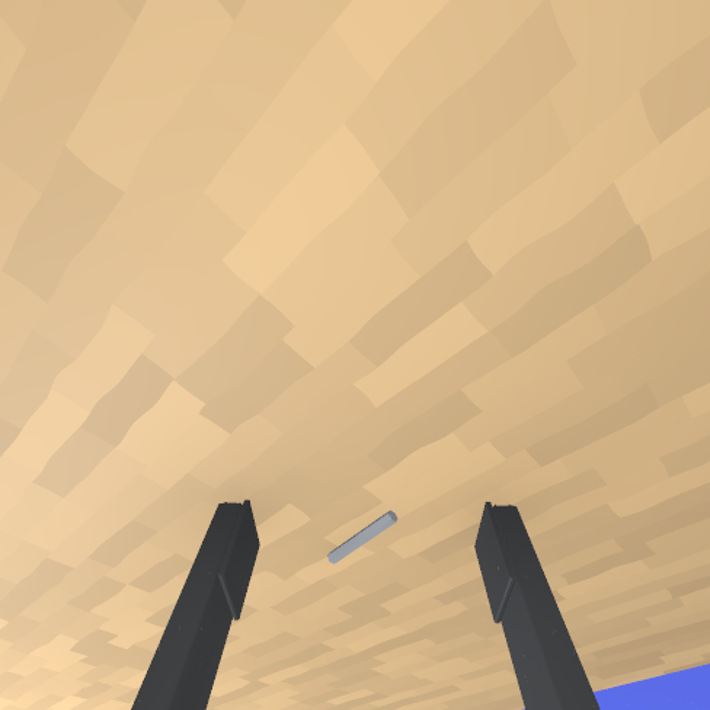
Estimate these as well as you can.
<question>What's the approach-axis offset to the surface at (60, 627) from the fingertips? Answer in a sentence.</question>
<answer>For the fingertips to be even with the surface at (60, 627), the arm must advance 0.6 cm.</answer>
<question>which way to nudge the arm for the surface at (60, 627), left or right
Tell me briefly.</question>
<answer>Measured against the claw, the surface at (60, 627) lies left.</answer>
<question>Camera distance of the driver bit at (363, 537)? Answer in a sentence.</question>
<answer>Relative to the camera, the driver bit at (363, 537) sits at a depth of 12.1 cm.</answer>
